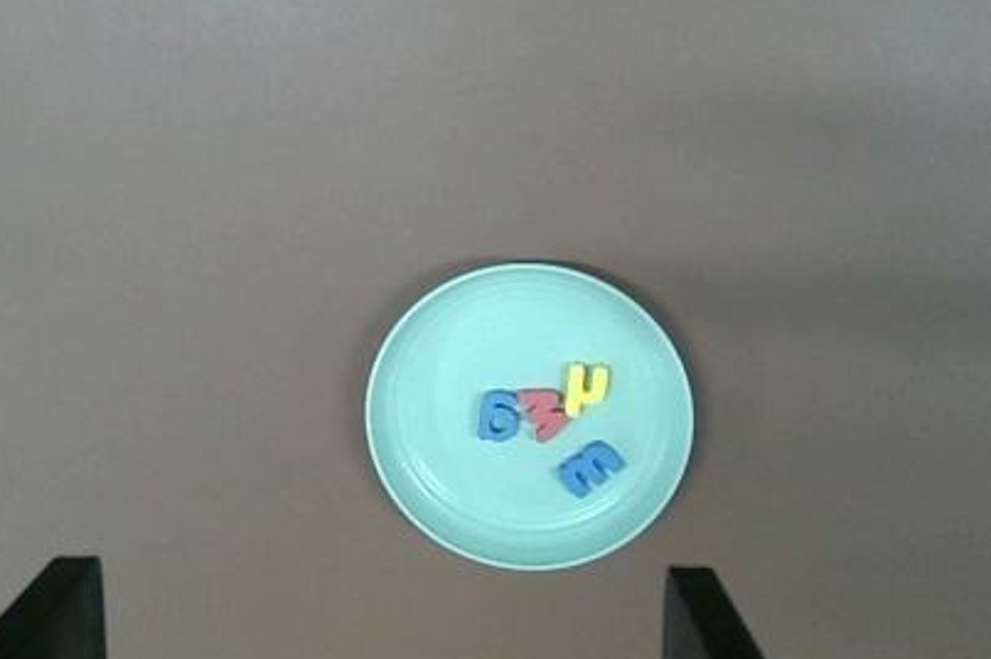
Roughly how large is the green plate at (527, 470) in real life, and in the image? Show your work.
Real size ≈ 19.9 cm
Edge pixels: (384, 344), (674, 489)
Size in pixels = √((674 − 384)² + (489 − 344)²) = 324 px
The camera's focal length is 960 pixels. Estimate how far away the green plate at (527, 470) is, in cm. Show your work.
Depth = focal length × real size / size in pixels = 960 × 19.9 / 324 = 59.0 cm
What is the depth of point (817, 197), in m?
0.561
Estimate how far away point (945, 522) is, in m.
0.597
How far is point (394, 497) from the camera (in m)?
0.601
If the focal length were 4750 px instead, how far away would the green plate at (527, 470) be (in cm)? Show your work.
Depth = focal length × real size / size in pixels = 4750 × 19.9 / 324 = 291.7 cm
